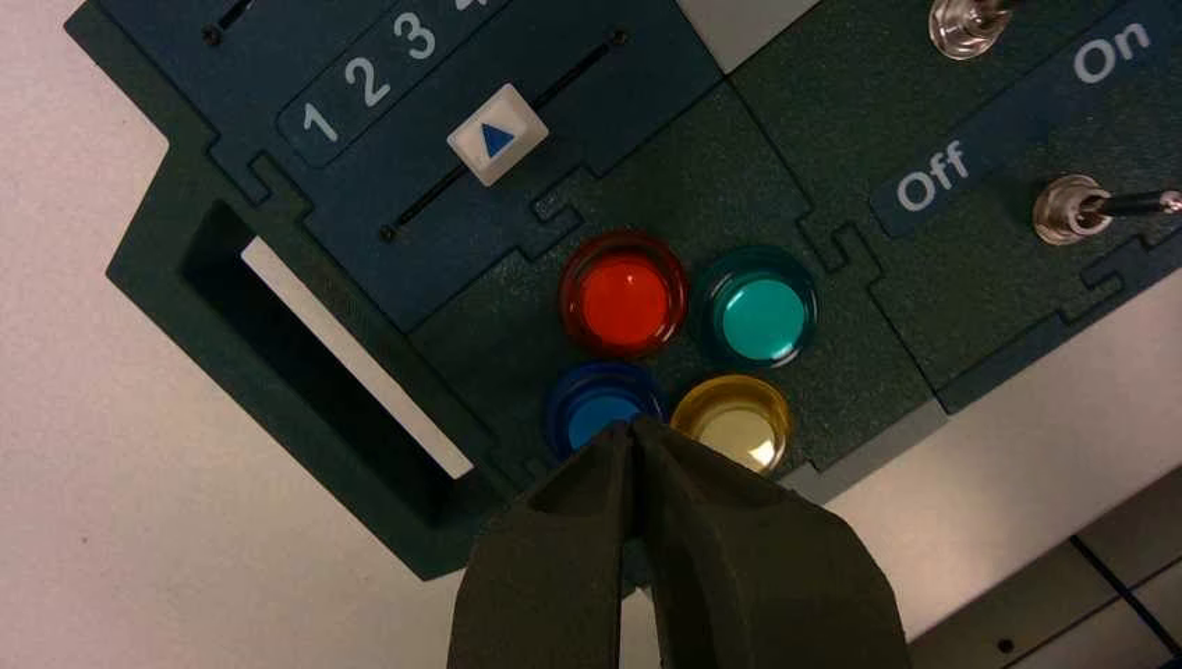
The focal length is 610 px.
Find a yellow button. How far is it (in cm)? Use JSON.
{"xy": [732, 423], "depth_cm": 15.0}
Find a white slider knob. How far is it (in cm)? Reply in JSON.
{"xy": [496, 135], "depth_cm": 12.3}
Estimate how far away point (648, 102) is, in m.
0.14
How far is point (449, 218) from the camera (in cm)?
14.2
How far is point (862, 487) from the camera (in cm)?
25.9
